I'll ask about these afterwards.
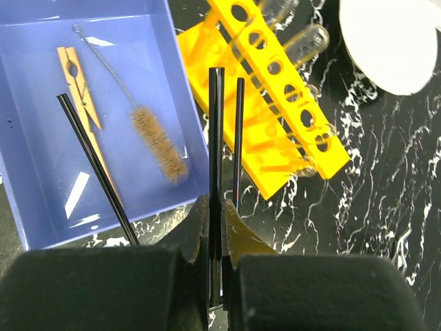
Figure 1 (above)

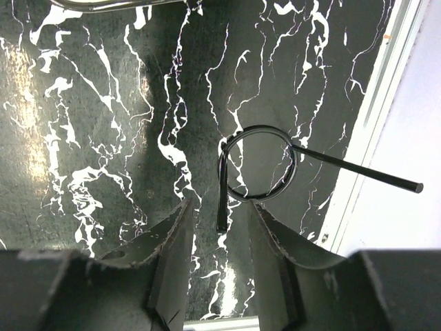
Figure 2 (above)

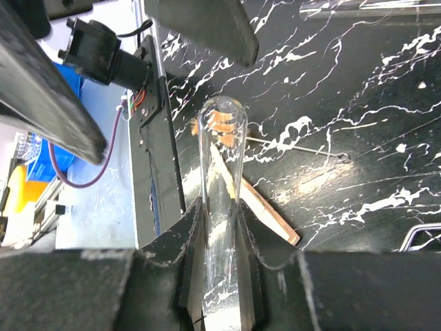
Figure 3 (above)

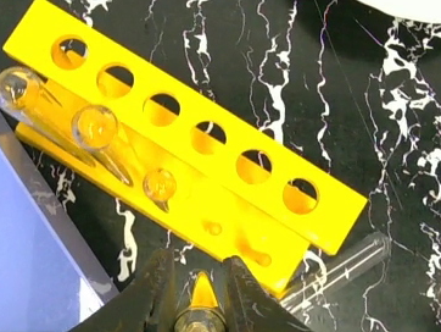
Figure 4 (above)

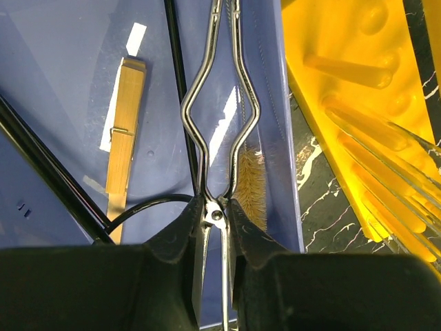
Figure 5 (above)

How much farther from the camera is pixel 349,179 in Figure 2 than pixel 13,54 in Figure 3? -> 23.0 cm
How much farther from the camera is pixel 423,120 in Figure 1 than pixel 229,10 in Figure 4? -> 10.0 cm
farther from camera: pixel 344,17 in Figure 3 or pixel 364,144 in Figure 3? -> pixel 344,17 in Figure 3
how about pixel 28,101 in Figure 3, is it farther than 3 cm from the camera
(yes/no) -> yes
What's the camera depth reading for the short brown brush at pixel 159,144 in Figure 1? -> 30.2 cm
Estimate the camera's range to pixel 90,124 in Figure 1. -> 28.6 cm
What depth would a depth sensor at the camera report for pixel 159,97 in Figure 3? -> 47.4 cm
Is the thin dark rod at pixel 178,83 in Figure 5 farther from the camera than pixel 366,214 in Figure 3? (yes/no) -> no
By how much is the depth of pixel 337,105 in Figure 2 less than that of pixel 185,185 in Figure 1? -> 5.9 cm
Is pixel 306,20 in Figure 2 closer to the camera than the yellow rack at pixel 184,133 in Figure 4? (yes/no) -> yes
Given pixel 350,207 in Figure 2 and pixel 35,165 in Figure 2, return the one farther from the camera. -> pixel 350,207 in Figure 2
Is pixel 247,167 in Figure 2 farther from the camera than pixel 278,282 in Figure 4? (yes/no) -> no
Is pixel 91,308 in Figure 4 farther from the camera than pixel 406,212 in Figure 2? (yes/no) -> yes
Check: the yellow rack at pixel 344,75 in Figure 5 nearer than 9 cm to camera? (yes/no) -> no
